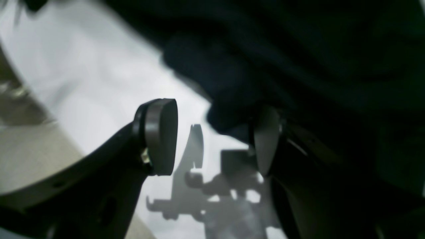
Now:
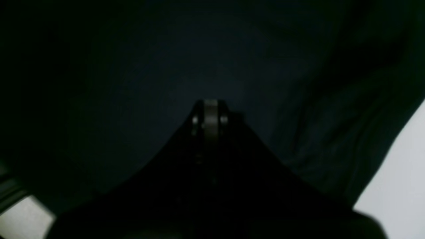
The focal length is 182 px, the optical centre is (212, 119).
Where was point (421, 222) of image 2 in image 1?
out of view
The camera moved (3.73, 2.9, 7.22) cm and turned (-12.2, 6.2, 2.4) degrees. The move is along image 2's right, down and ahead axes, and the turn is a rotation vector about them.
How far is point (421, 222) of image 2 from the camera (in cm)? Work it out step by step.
Same point in image 1: out of view, so can't triangulate
Depth by eye ≈ 18.6 cm
